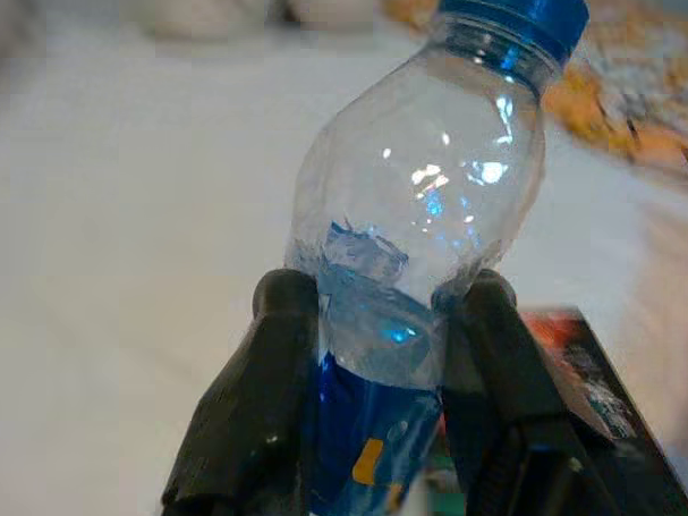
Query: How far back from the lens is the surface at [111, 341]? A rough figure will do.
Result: 0.33 metres
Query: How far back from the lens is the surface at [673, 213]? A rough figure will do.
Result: 0.50 metres
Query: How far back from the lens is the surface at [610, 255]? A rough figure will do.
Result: 0.44 metres
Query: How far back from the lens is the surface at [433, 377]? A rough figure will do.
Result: 0.09 metres
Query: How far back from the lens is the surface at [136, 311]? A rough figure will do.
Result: 0.36 metres
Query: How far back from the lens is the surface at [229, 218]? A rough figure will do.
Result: 0.46 metres
